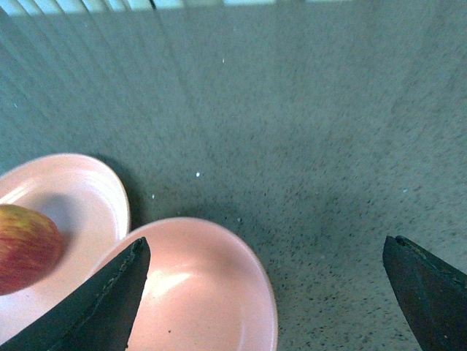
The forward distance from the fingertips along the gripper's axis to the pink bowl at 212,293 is 7.9 centimetres.
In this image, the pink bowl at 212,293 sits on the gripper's left.
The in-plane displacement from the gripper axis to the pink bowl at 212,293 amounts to 2.5 centimetres to the left and 12.5 centimetres down.
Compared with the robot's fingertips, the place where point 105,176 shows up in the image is higher.
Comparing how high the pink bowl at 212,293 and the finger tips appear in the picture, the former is lower.
